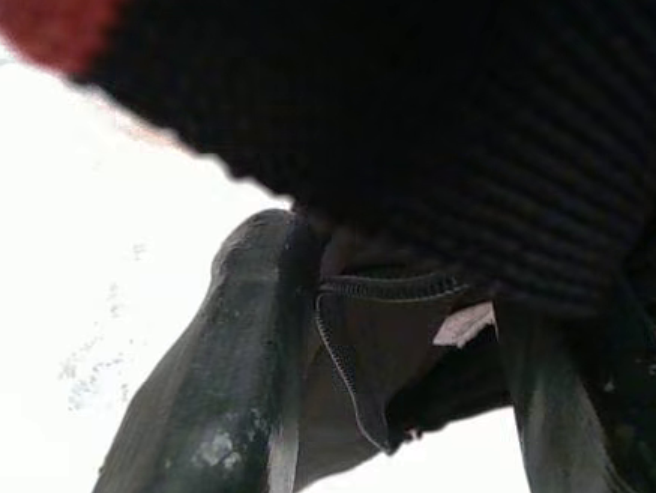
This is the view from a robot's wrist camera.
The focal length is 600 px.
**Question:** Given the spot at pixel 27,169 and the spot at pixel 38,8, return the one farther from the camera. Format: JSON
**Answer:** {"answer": "spot at pixel 27,169"}

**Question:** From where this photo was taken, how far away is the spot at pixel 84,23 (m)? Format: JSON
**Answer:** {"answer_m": 0.066}

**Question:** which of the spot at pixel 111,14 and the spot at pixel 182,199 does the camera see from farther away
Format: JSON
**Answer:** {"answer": "spot at pixel 182,199"}

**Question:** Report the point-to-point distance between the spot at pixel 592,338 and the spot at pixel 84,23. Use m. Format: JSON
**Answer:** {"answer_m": 0.065}

